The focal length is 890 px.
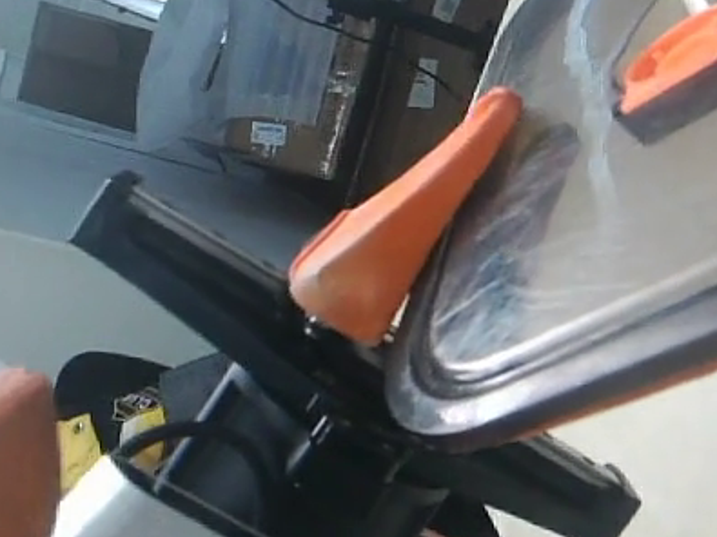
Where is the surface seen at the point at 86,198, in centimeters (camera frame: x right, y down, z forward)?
(-56.2, -14.8, 190.9)

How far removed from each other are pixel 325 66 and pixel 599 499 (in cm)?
177.7

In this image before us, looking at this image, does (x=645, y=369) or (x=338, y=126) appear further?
(x=338, y=126)

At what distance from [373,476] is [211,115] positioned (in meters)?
1.900

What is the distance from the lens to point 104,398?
3.784 feet

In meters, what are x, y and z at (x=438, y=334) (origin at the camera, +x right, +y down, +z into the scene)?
(0.018, 0.015, 0.199)

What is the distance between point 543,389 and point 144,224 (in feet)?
0.363

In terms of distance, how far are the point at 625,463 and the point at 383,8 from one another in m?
1.210

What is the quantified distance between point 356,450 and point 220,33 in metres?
1.859

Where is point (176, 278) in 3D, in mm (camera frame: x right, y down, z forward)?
(-44, 2, 225)

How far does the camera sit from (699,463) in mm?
430

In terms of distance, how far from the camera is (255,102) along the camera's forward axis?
1981 mm

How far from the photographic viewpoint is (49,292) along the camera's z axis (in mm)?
1616

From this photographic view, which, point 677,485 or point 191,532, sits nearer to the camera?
point 191,532

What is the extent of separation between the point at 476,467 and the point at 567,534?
1.40 inches

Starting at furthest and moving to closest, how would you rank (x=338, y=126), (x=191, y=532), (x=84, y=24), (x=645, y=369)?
(x=84, y=24) → (x=338, y=126) → (x=191, y=532) → (x=645, y=369)

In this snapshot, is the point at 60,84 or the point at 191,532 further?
the point at 60,84

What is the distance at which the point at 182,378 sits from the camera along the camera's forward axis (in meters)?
1.135

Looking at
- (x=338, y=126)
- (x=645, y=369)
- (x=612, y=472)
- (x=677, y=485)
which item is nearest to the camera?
(x=645, y=369)

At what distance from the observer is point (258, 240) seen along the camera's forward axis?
76.53 inches

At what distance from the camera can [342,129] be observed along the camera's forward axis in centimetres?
198.8

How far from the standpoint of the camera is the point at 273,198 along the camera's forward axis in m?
2.271

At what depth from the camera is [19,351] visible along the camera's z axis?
64.29 inches
